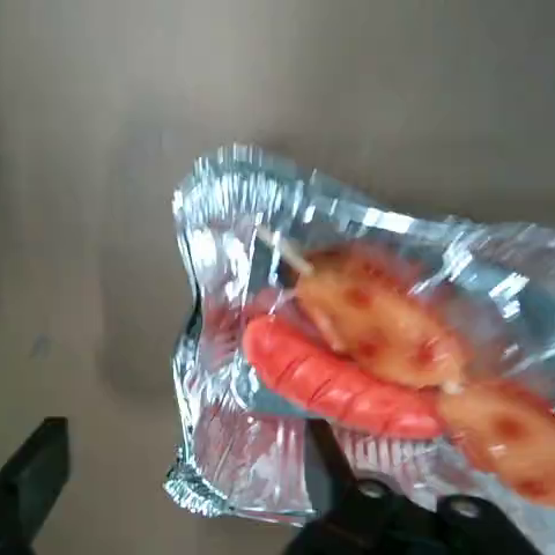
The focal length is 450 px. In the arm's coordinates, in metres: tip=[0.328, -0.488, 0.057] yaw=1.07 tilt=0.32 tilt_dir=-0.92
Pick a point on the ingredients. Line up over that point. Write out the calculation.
Ingredients: at (349, 387)
Going straight down, the gripper lands at: (195, 406)
Gap right in the picture ≈ 0.057 m
Gap up in the picture ≈ 0.002 m
Picture right, in the arm's axes = (cos(yaw), sin(yaw)) = (cos(1.07), sin(1.07)) = (0.480, 0.877)
Picture up, in the arm's axes = (-sin(yaw), cos(yaw)) = (-0.877, 0.480)
Move = gap right × picture right + gap up × picture up = 0.057 × (0.480, 0.877) + 0.002 × (-0.877, 0.480) = (0.026, 0.051) m
Target = tip + move = (0.328, -0.488) + (0.026, 0.051) = (0.354, -0.437) m
Distance to move = √(0.026² + 0.051²) = 0.057 m
Lined up before moving (within 0.02 m)? 0.057 ≥ 0.02, so no
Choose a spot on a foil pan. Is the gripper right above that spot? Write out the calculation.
Foil pan: at (232, 475)
Going straight down, the gripper lands at: (195, 406)
Gap right in the picture ≈ 0.014 m
Gap up in the picture ≈ -0.036 m
Picture right, in the arm's axes = (cos(yaw), sin(yaw)) = (cos(1.07), sin(1.07)) = (0.480, 0.877)
Picture up, in the arm's axes = (-sin(yaw), cos(yaw)) = (-0.877, 0.480)
Move = gap right × picture right + gap up × picture up = 0.014 × (0.480, 0.877) + (-0.036) × (-0.877, 0.480) = (0.038, -0.005) m
Target = tip + move = (0.328, -0.488) + (0.038, -0.005) = (0.366, -0.493) m
Distance to move = √(0.038² + (-0.005)²) = 0.038 m
Lined up (within 0.02 m)? 0.038 ≥ 0.02, so no
